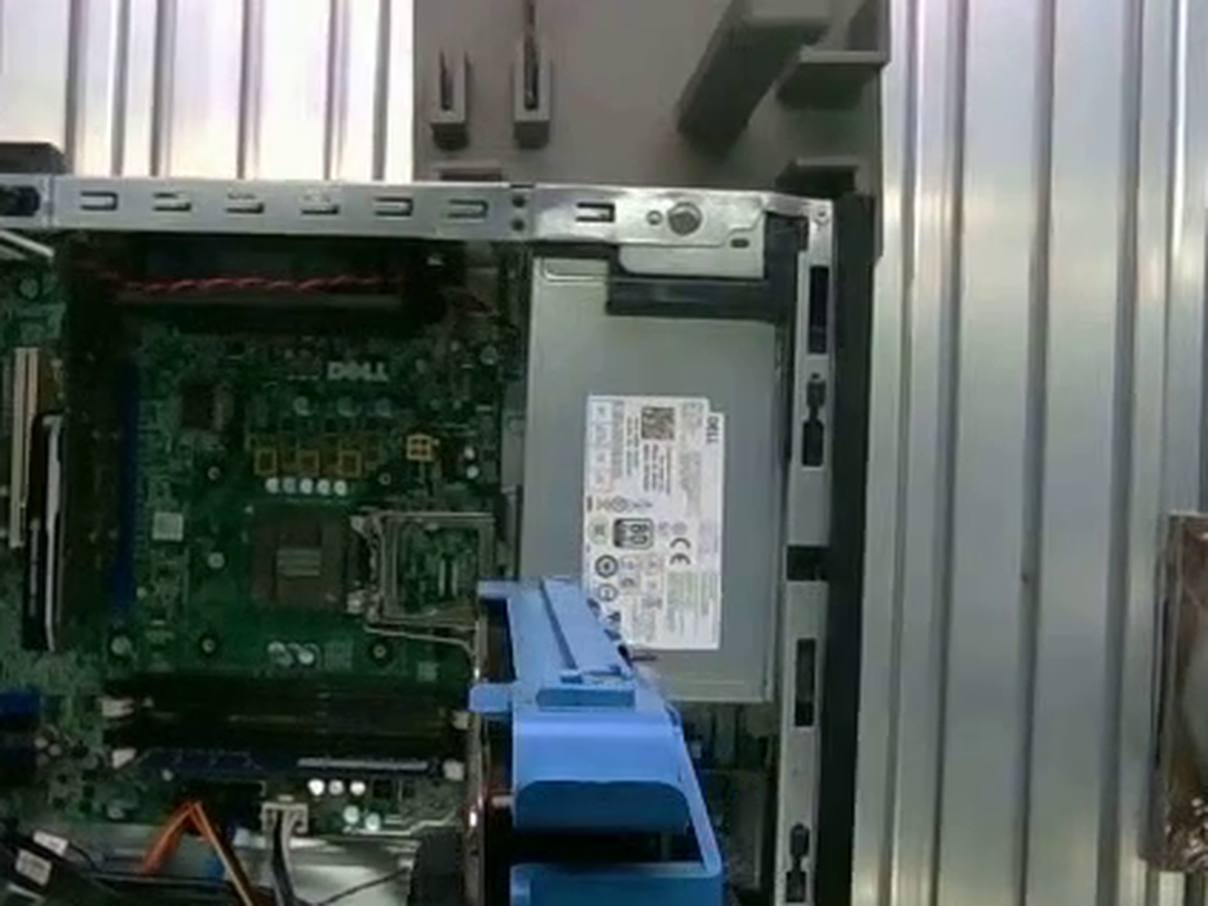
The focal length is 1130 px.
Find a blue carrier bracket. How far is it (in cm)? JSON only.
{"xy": [619, 901], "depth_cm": 11.4}
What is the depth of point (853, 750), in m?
0.34
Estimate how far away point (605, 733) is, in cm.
12.3
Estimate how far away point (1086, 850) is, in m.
0.51
